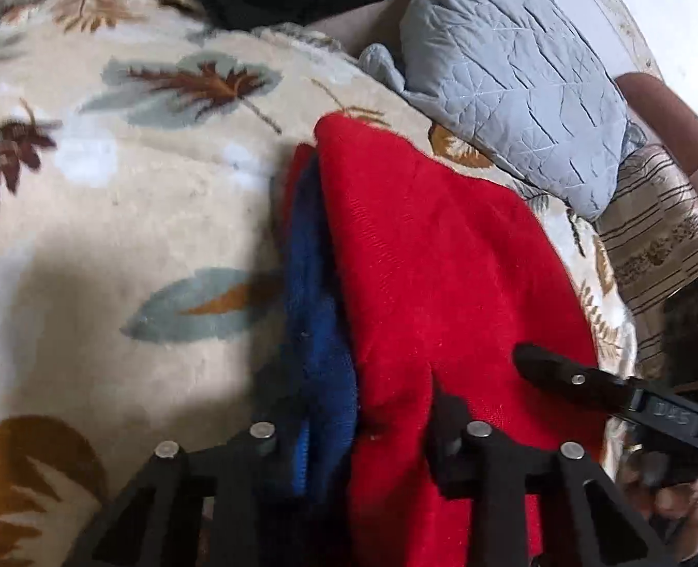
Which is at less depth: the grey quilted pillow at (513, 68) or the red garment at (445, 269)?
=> The red garment, I think.
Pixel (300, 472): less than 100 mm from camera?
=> yes
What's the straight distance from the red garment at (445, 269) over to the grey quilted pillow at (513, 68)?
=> The distance is about 351 mm.
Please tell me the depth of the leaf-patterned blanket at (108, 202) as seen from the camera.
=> Maybe 113 mm.
